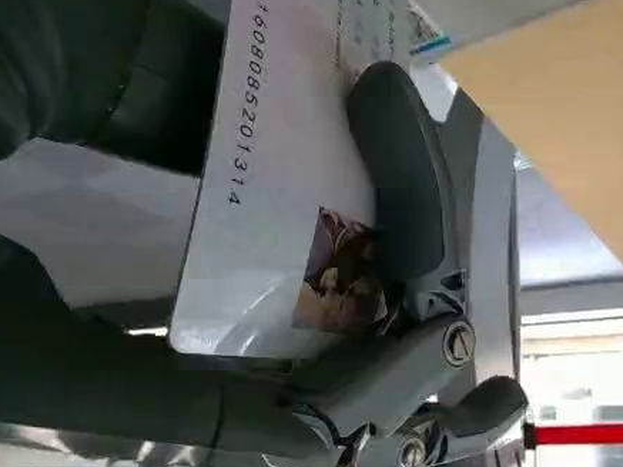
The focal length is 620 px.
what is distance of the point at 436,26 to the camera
Estimated at 178 mm.

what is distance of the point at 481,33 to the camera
Estimated at 179 mm.

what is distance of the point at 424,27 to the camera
Estimated at 180 mm.

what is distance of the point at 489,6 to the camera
Estimated at 167 mm.

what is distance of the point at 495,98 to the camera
Estimated at 265 mm.

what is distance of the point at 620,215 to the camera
Estimated at 371 mm.

